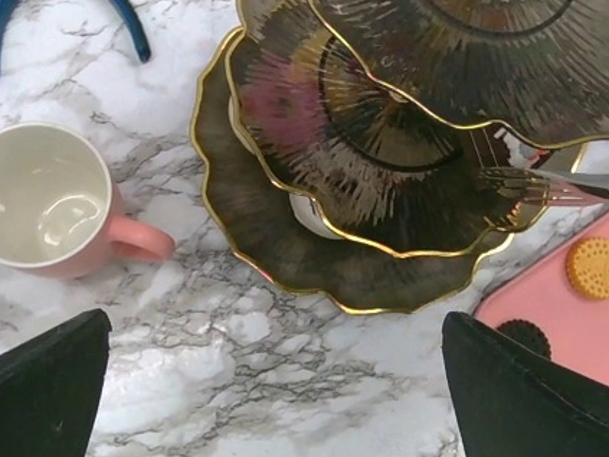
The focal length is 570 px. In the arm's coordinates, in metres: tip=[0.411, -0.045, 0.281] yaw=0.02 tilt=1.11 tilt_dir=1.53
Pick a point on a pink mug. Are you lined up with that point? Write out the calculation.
Pink mug: at (38, 202)
Where the gripper would land if lowered straight down: (244, 363)
Gap right in the image ≈ -0.142 m
Gap up in the image ≈ 0.104 m
Image right, in the arm's axes = (cos(yaw), sin(yaw)) = (cos(0.02), sin(0.02)) = (1.000, 0.020)
Image up, in the arm's axes = (-sin(yaw), cos(yaw)) = (-0.020, 1.000)
Move = gap right × image right + gap up × image up = -0.142 × (1.000, 0.020) + 0.104 × (-0.020, 1.000) = (-0.144, 0.101) m
Goal = tip + move = (0.411, -0.045) + (-0.144, 0.101) = (0.267, 0.056) m
Length of the move = √((-0.144)² + 0.101²) = 0.176 m
Lined up (within 0.02 m)? 0.176 ≥ 0.02, so no
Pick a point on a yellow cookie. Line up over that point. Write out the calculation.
Yellow cookie: at (598, 261)
Where the gripper would land if lowered straight down: (244, 363)
Gap right in the image ≈ 0.271 m
Gap up in the image ≈ 0.078 m
Image right, in the arm's axes = (cos(yaw), sin(yaw)) = (cos(0.02), sin(0.02)) = (1.000, 0.020)
Image up, in the arm's axes = (-sin(yaw), cos(yaw)) = (-0.020, 1.000)
Move = gap right × image right + gap up × image up = 0.271 × (1.000, 0.020) + 0.078 × (-0.020, 1.000) = (0.269, 0.083) m
Goal = tip + move = (0.411, -0.045) + (0.269, 0.083) = (0.680, 0.038) m
Length of the move = √(0.269² + 0.083²) = 0.282 m
Already lined up (within 0.02 m)? 0.282 ≥ 0.02, so no
